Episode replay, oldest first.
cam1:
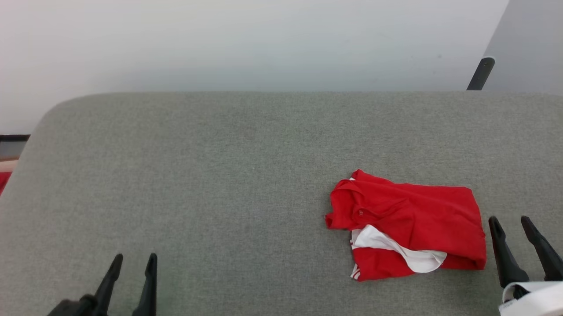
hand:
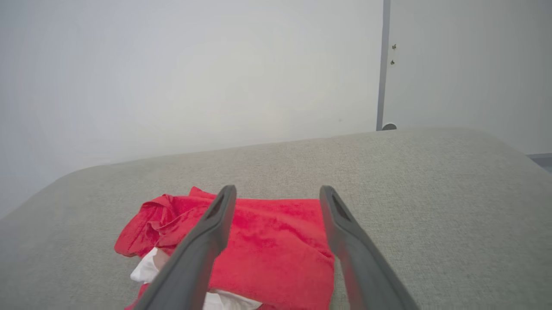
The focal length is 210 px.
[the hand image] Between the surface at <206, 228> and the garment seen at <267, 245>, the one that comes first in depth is the surface at <206, 228>.
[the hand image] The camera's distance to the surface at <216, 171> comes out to 0.39 metres.
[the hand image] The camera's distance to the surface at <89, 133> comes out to 0.75 metres.
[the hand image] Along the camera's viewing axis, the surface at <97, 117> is 0.71 metres out.
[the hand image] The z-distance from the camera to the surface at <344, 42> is 0.52 metres.
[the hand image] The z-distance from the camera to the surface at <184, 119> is 0.68 metres.
